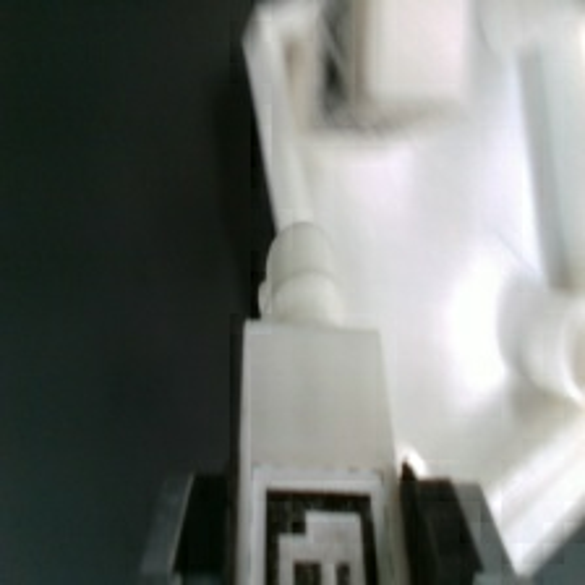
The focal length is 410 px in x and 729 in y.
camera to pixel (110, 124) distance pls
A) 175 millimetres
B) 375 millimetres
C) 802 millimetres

A

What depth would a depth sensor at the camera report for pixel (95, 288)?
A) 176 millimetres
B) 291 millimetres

A

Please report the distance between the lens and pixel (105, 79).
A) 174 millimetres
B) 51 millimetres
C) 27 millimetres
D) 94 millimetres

A

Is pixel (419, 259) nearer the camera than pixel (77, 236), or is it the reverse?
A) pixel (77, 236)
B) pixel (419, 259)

A

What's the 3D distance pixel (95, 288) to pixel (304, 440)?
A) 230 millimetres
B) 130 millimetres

B

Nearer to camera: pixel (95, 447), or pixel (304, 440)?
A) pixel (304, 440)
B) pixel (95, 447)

A

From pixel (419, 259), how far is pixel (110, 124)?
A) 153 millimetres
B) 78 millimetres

A

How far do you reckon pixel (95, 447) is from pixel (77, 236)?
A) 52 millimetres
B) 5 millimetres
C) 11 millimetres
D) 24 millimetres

A

